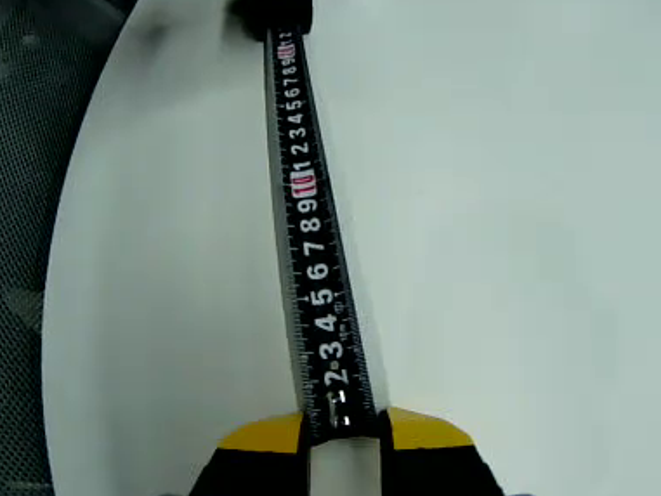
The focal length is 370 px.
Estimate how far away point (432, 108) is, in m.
0.188
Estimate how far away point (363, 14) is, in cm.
22.9
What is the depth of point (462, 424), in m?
0.125
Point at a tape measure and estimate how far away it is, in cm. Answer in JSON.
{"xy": [325, 332], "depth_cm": 12.9}
